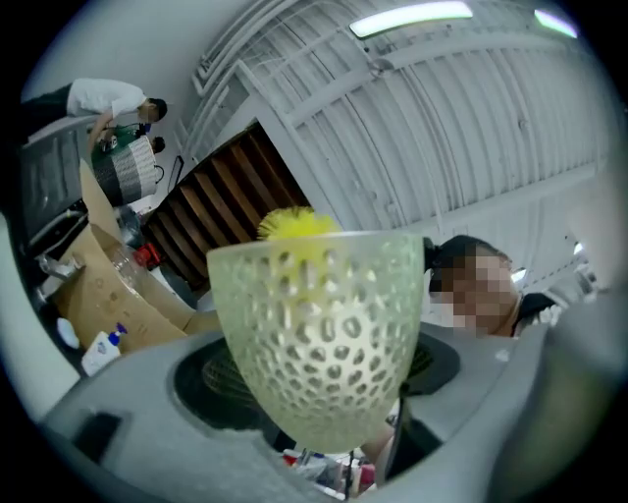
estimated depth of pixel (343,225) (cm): 176.3
